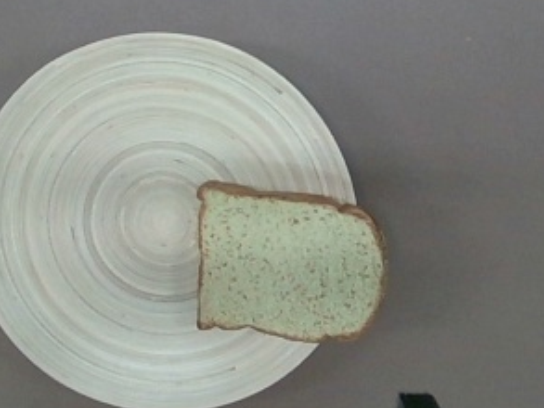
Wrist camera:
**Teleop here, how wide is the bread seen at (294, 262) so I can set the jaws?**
139 millimetres.

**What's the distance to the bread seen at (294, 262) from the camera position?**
530 millimetres.

